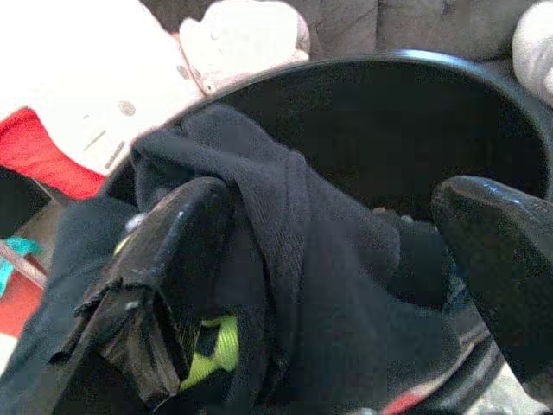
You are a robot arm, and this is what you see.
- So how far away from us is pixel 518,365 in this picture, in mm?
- roughly 71 mm
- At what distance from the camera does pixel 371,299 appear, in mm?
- roughly 107 mm
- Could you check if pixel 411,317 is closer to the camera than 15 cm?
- yes
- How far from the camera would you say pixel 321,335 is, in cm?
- roughly 9.6 cm
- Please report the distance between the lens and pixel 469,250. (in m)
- roughly 0.086 m
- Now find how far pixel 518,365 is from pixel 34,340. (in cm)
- roughly 15.5 cm
